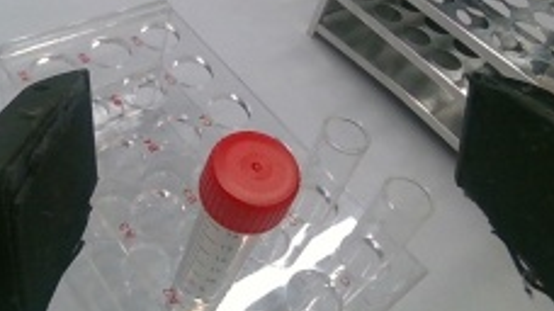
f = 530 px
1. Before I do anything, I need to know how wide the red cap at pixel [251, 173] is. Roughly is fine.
20 millimeters
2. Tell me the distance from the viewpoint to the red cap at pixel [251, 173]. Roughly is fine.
113 millimeters
